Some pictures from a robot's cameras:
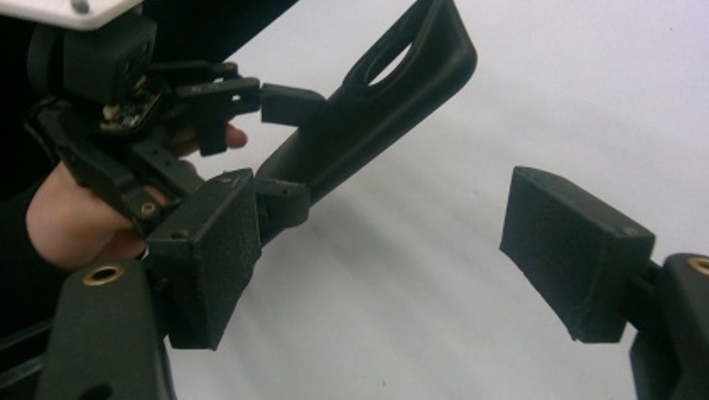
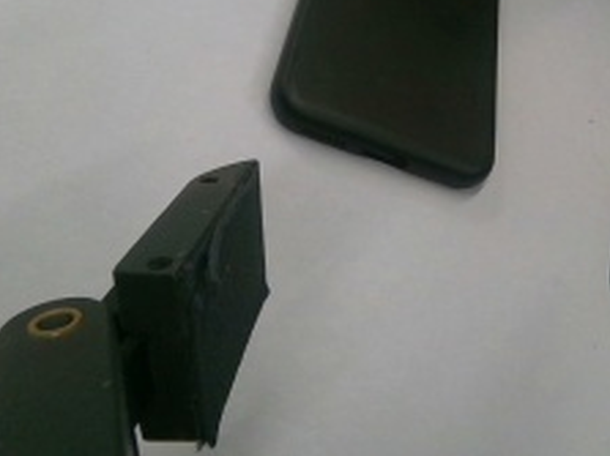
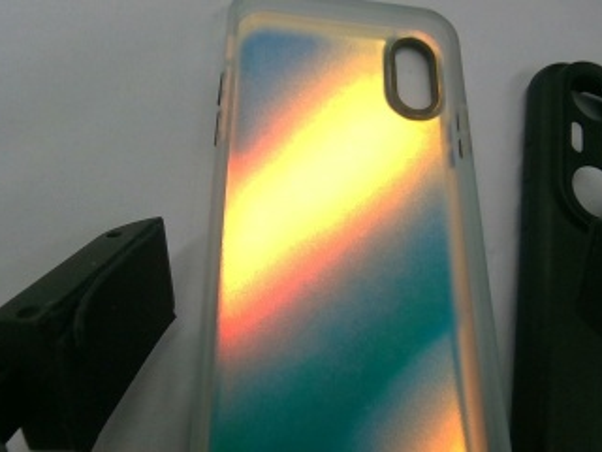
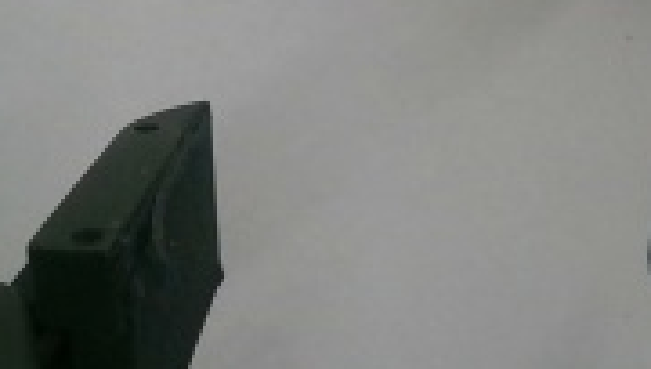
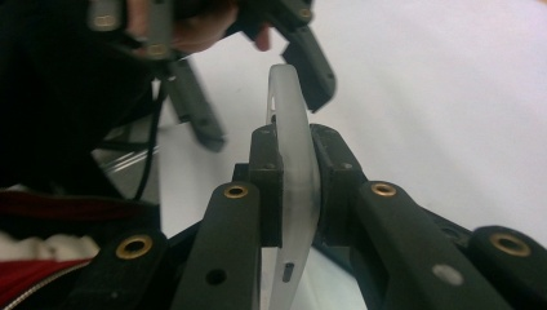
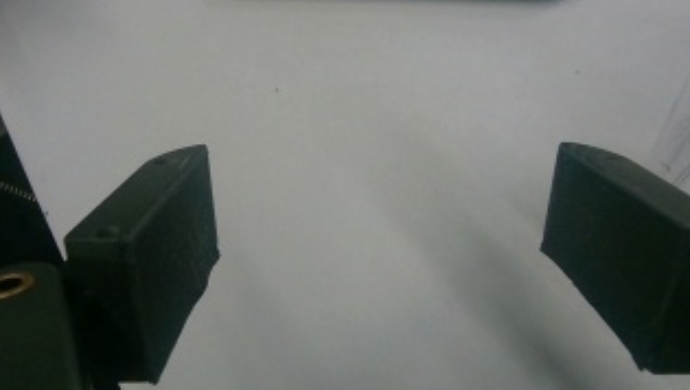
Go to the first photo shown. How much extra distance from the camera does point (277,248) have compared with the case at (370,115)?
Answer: Relative to the camera, point (277,248) is deeper than the case at (370,115) by 0.129 m.
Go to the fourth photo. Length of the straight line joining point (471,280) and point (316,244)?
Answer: The estimated distance from point (316,244) to point (471,280) is 0.040 m.
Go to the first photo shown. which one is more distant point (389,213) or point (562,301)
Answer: Seen from the camera, of point (389,213) and point (562,301) the further one is point (389,213).
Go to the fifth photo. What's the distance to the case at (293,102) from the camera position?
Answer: From where the picture was taken, the case at (293,102) is about 0.112 m away.
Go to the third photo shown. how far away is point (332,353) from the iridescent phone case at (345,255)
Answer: Straight-line distance, the iridescent phone case at (345,255) to point (332,353): 0.025 m.
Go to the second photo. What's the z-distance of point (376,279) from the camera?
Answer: Point (376,279) sits 0.174 m from the camera.
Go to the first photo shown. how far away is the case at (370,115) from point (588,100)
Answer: Point (588,100) and the case at (370,115) are 0.198 m apart.
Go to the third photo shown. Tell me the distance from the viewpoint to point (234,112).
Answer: The distance between the camera and point (234,112) comes out to 0.125 m.
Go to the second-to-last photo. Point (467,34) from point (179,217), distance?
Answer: Point (467,34) and point (179,217) are 0.393 m apart.
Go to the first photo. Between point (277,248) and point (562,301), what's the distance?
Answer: Point (277,248) and point (562,301) are 0.238 m apart.
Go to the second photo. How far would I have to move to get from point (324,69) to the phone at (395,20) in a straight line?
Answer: In the real scene, point (324,69) and the phone at (395,20) are separated by 0.040 m, point to point.
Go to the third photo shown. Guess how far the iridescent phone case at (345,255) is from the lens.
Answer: From where the picture was taken, the iridescent phone case at (345,255) is about 0.108 m away.
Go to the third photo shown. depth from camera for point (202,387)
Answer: The depth of point (202,387) is 0.099 m.
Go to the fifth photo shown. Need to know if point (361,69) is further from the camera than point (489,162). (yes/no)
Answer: yes
